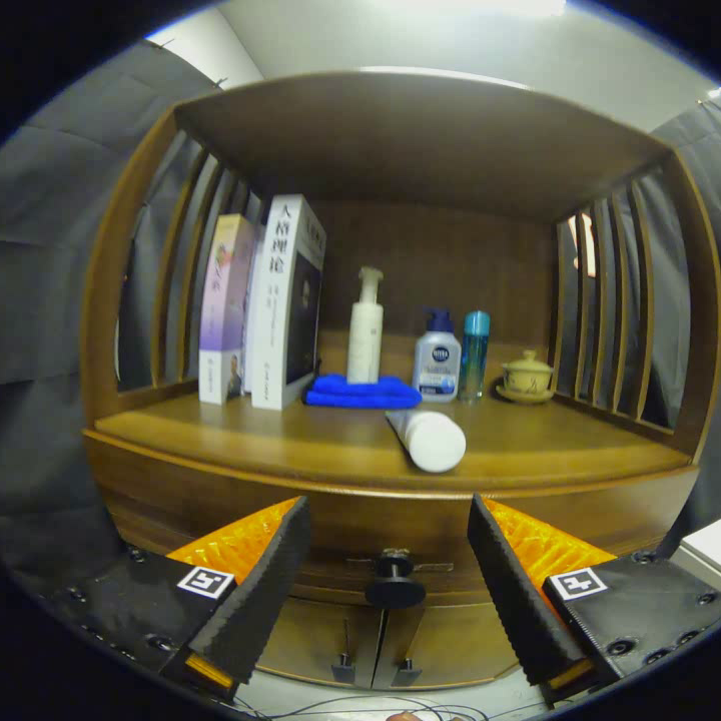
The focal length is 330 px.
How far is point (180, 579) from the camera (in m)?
0.057
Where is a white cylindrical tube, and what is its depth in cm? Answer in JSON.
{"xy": [428, 439], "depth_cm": 20.3}
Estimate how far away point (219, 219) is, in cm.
29.2
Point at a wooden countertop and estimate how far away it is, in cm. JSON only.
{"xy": [270, 441], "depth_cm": 23.4}
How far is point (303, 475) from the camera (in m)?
0.190
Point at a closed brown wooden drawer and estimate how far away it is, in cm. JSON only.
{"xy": [391, 526], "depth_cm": 18.1}
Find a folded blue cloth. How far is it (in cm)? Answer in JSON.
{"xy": [362, 393], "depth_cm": 36.9}
